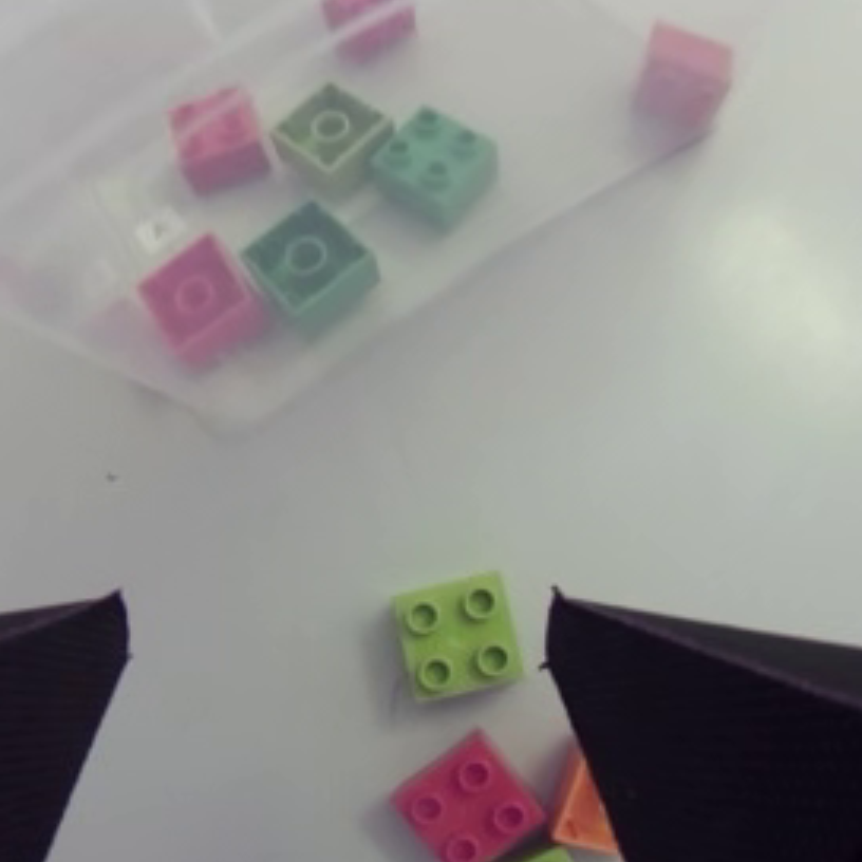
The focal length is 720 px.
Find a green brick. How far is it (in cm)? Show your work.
Location: (461, 644)
Endpoints: (405, 651), (512, 624)
Span in pixels = sqrt((512 - 405)^2 + (651 - 624)^2) = 110 px
True span: about 3.1 cm
Depth = focal length * true span / span in pixels = 720 * 3.1 / 110 = 20.3 cm
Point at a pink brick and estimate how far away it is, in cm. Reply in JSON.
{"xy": [467, 803], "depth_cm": 17.6}
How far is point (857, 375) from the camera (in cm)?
20.1
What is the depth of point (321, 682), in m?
0.210
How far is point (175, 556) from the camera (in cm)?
23.0
